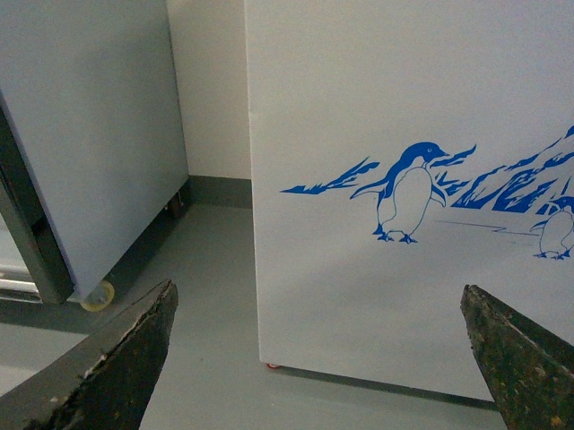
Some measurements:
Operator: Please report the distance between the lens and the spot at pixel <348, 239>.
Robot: 440 millimeters.
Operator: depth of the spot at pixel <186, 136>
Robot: 1129 millimeters.
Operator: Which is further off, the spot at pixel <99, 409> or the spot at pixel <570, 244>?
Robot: The spot at pixel <570, 244>.
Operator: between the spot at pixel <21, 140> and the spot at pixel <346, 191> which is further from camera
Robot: The spot at pixel <21, 140>.
